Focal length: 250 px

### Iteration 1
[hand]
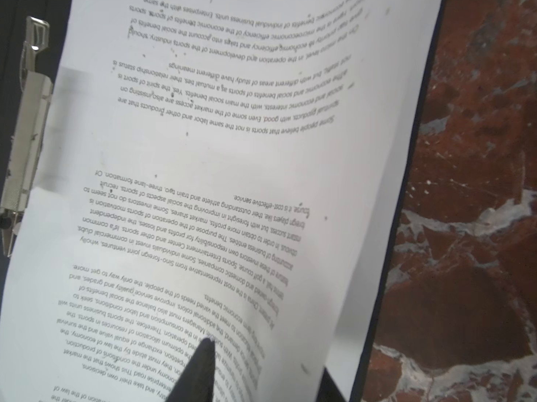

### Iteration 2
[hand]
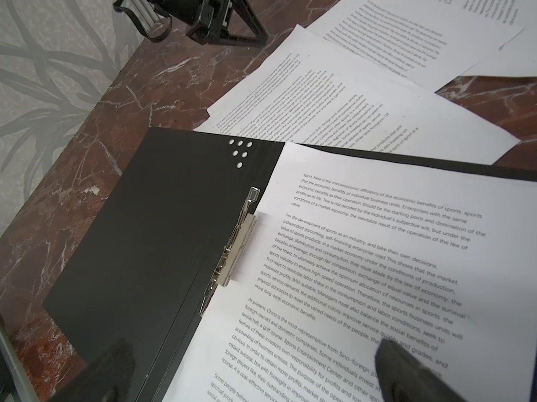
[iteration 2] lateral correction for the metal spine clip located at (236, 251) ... left

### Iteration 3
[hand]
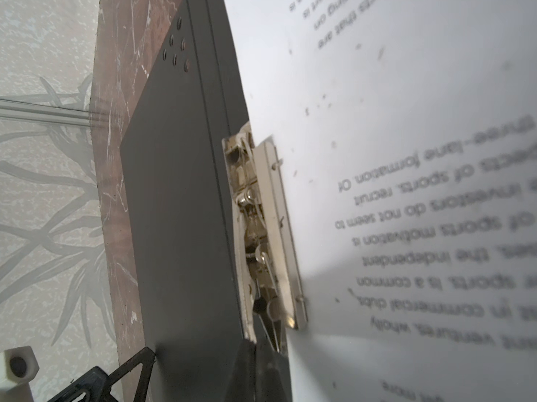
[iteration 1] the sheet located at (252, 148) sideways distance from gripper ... right 0.2 cm

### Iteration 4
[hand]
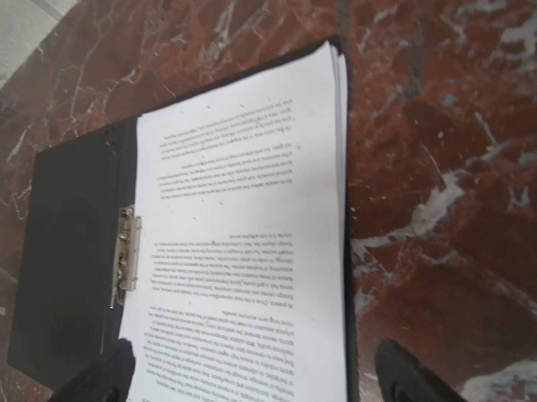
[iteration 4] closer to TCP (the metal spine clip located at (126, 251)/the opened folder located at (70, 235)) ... the metal spine clip
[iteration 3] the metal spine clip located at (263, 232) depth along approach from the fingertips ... 2.9 cm
